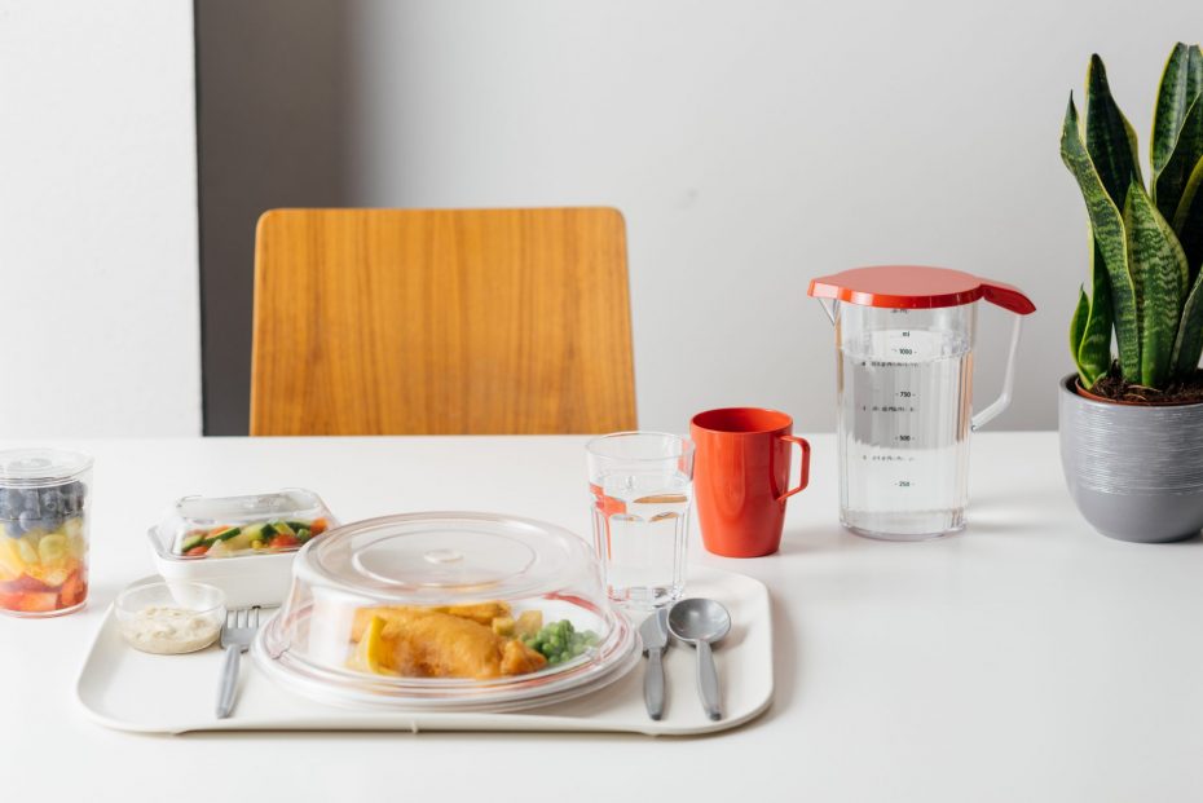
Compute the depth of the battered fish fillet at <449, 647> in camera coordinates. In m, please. 1.350 meters
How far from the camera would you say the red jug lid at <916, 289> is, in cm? 169.0 centimeters
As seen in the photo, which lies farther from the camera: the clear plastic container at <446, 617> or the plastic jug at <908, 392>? the plastic jug
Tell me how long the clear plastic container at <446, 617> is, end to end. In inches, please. 9.4 inches
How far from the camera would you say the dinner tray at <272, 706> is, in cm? 135.3 centimeters
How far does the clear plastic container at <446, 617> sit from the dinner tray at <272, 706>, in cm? 12.5 centimeters
